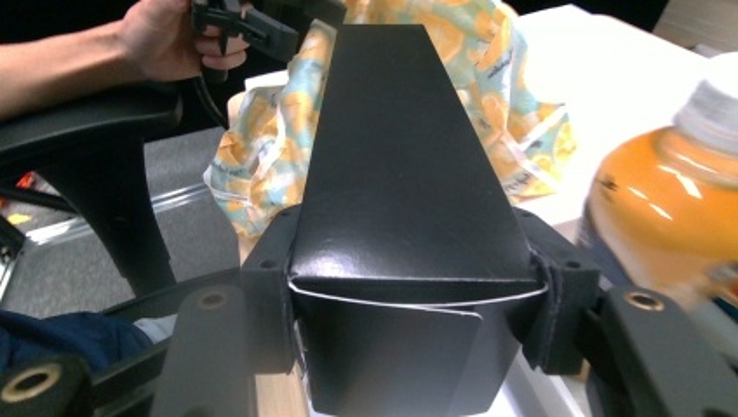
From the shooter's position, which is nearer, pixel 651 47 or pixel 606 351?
pixel 606 351

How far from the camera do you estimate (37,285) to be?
1180mm

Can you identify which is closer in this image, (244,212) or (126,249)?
(244,212)

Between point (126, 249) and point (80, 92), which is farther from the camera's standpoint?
point (126, 249)

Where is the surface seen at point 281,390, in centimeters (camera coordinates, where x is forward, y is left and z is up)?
(22.8, 5.3, -11.1)

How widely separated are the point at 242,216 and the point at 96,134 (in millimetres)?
173

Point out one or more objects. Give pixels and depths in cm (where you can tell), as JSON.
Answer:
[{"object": "box", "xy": [392, 148]}, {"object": "bottle", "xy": [669, 209], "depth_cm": 12.1}]

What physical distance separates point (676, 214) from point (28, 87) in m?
0.48

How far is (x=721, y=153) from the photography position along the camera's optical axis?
0.11m

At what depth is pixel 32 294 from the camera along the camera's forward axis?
115.8 cm

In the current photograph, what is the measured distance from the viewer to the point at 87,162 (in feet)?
1.25

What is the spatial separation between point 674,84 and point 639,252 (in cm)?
39.7

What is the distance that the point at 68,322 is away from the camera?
0.33m

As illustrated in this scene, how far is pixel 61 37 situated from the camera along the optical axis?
0.36 m

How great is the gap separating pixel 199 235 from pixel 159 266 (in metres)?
0.81

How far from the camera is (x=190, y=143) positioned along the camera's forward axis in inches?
64.76

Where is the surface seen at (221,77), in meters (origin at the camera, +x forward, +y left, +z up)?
(0.361, 0.140, 0.125)

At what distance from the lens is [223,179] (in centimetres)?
34.8
